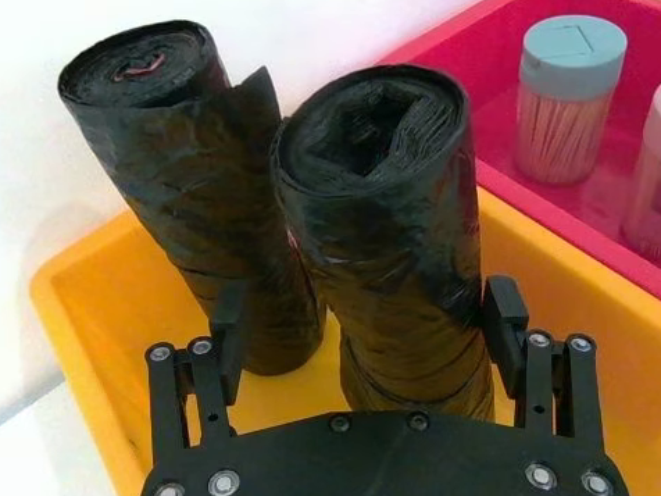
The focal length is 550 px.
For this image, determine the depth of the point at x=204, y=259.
193 mm
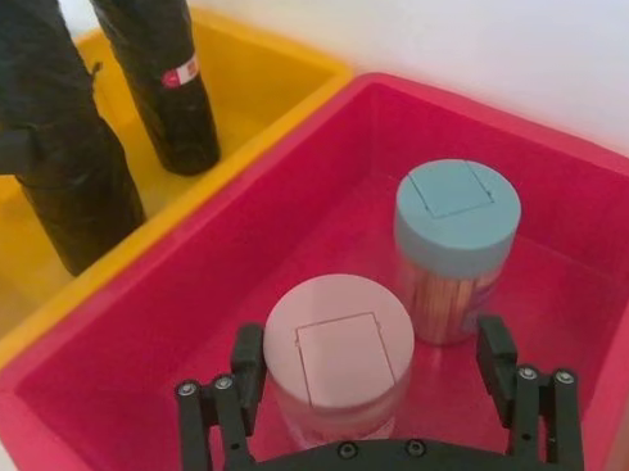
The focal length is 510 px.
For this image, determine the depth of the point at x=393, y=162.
303 mm
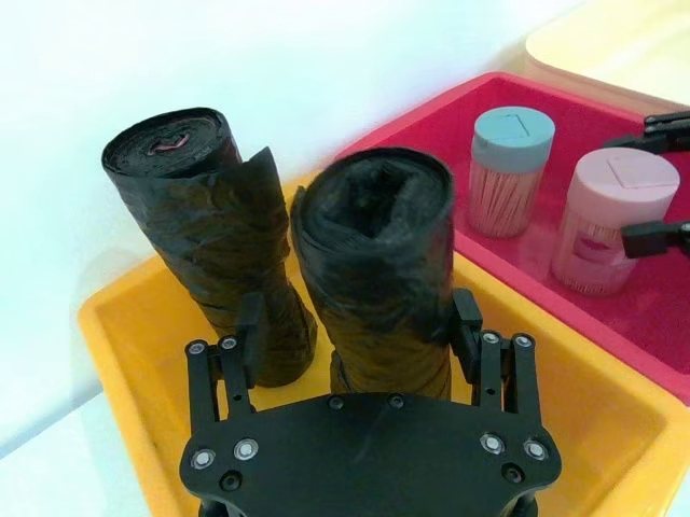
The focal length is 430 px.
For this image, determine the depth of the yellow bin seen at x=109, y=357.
206 mm
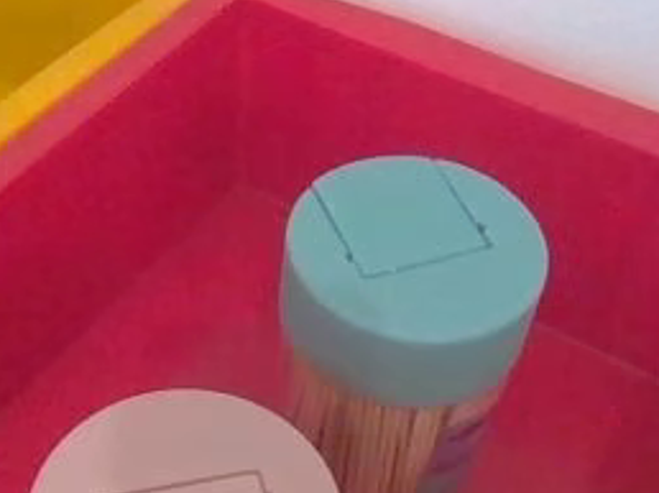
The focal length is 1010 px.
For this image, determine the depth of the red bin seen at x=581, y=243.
261 mm
